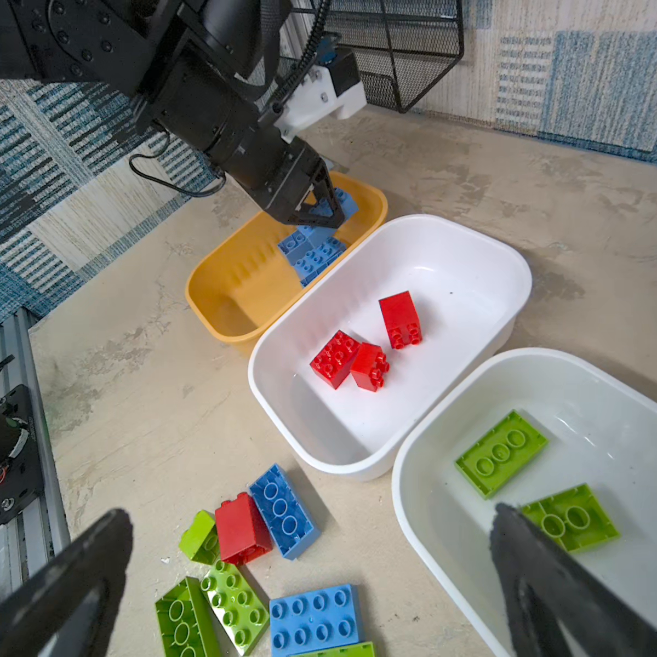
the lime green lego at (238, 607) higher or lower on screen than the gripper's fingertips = lower
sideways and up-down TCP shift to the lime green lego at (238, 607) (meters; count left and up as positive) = 0.055, -0.231
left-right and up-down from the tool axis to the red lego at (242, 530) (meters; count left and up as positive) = 0.054, -0.189
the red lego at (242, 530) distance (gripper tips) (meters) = 0.239
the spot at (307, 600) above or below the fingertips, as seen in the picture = below
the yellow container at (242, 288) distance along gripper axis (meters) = 0.414
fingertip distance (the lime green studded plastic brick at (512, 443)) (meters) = 0.246
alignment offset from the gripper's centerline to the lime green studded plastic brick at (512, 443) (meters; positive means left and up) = -0.156, -0.117
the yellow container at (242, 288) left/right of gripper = left
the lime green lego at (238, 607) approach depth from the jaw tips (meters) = 0.104
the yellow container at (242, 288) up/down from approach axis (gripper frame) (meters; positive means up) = -0.103
